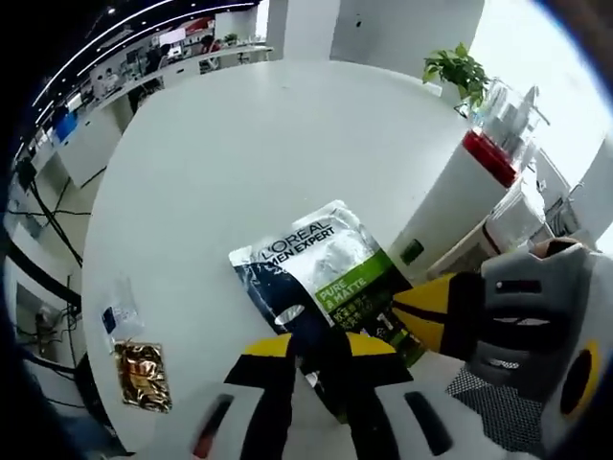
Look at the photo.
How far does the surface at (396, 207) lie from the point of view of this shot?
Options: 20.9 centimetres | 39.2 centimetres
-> 20.9 centimetres
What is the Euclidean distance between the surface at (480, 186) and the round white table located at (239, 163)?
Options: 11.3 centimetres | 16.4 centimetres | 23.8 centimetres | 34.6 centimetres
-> 23.8 centimetres
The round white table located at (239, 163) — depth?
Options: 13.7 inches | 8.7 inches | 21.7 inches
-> 8.7 inches
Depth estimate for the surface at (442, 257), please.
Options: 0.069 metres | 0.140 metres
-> 0.140 metres
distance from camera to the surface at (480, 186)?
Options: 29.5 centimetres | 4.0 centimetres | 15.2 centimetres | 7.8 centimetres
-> 7.8 centimetres
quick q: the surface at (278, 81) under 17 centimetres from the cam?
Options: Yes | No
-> No
